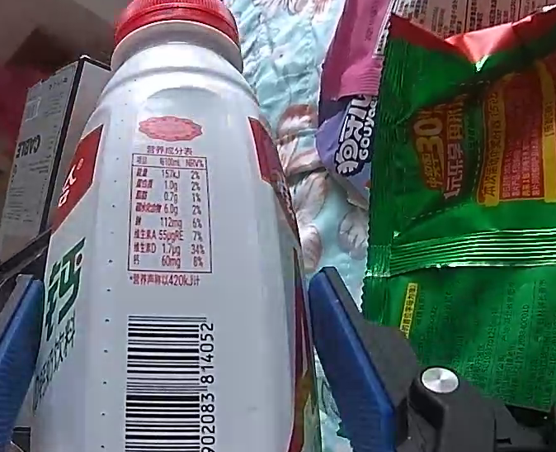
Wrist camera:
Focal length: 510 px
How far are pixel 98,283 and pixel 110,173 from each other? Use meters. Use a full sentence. Measured point to point, pixel 98,283 and pixel 110,173 are 0.023 m apart.
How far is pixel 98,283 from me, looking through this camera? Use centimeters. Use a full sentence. The range from the camera to pixel 98,283 is 9.0 cm.
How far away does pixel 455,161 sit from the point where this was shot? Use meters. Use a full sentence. The z-distance from the camera to pixel 455,161 is 0.201 m.
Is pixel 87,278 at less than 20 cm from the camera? Yes.
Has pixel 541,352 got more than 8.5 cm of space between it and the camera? Yes.
